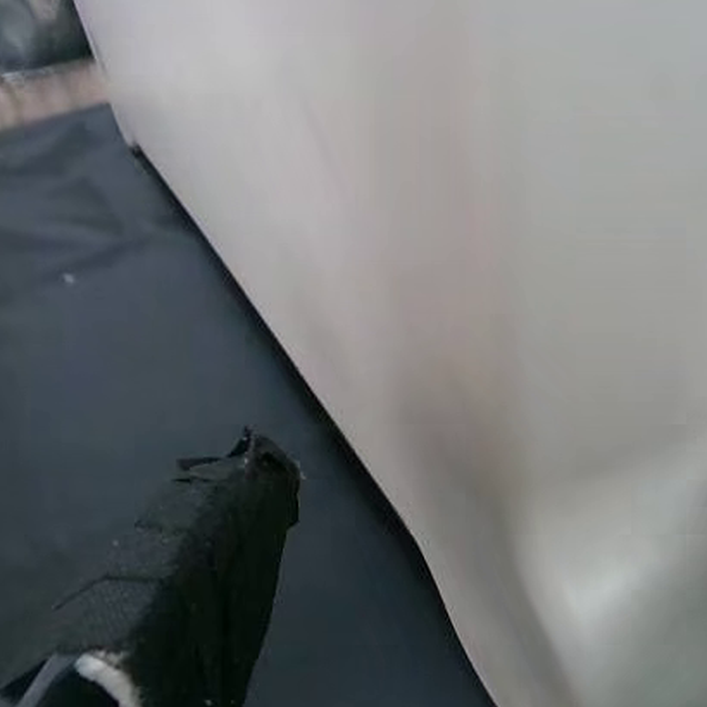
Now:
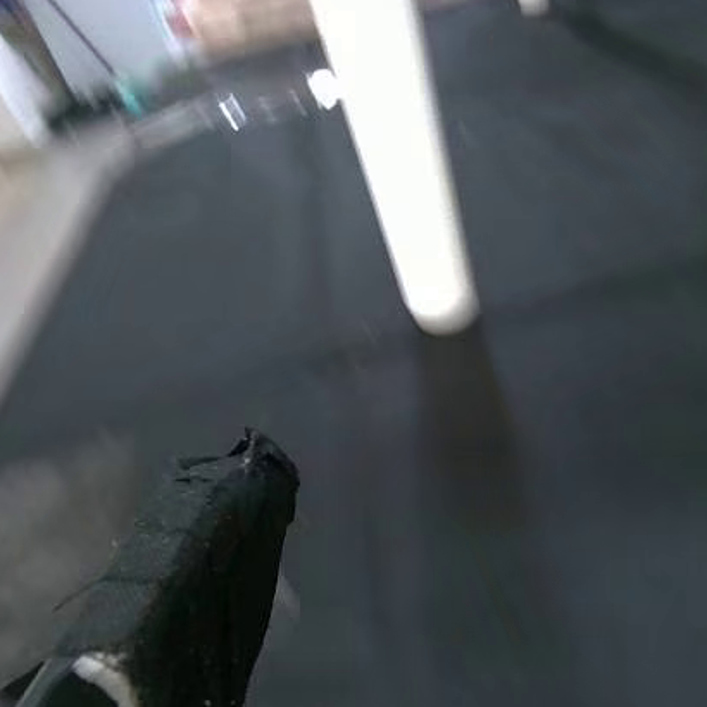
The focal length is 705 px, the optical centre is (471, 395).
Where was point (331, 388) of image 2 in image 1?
out of view
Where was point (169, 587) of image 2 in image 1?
on the gripper
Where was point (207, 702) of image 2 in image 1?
on the gripper
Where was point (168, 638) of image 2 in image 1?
on the gripper
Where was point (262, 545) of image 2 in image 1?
on the gripper
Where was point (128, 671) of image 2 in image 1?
on the gripper
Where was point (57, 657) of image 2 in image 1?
on the gripper
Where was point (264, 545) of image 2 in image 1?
on the gripper
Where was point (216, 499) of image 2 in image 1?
on the gripper
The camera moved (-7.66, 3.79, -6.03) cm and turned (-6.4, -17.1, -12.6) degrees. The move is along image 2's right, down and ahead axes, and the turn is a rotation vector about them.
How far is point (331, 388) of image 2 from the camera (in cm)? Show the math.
Match in image 1: out of view, so can't triangulate
Depth ~ 25.4 cm
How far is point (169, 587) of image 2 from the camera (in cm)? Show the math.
Match in image 1: it moves with the camera, so can't triangulate
Depth ~ 6.5 cm
